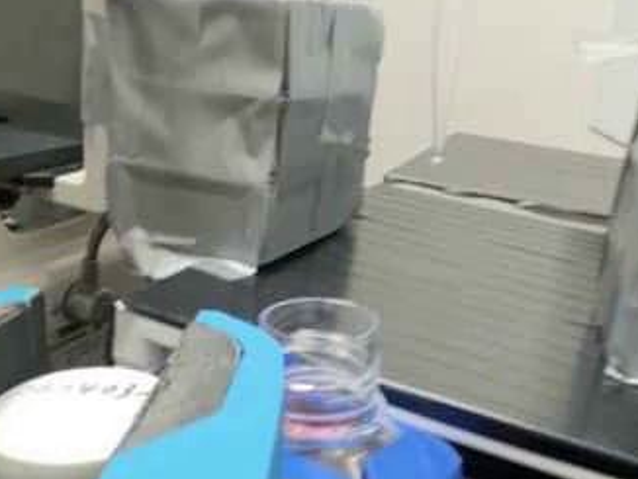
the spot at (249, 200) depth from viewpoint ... 0.36 m
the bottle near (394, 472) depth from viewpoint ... 0.23 m
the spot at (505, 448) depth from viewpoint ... 0.26 m
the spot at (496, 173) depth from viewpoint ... 0.64 m
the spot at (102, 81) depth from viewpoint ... 0.38 m
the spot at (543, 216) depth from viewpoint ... 0.54 m
